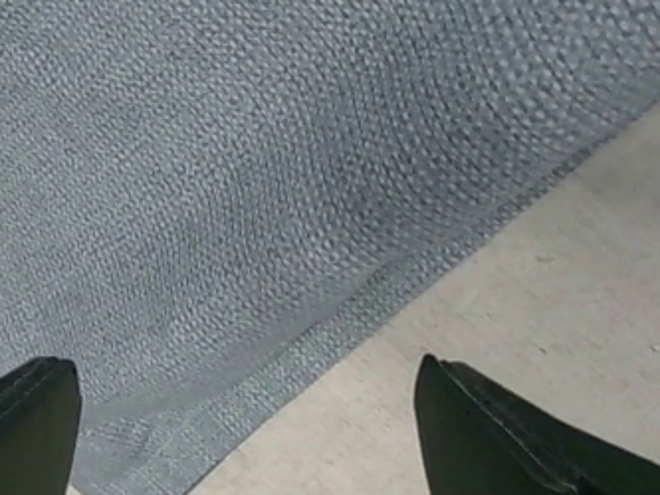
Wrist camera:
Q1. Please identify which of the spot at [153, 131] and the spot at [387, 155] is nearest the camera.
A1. spot at [387, 155]

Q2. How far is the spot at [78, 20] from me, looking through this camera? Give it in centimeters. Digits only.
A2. 21.7

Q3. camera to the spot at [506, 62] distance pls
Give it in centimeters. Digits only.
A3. 17.4

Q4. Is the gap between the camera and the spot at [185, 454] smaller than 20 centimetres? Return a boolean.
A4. False

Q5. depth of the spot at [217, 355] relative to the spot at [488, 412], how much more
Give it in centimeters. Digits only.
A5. 15.1

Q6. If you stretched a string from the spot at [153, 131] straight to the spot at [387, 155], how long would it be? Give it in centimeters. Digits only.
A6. 7.4

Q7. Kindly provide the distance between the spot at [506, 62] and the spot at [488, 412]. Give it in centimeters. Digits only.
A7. 9.0

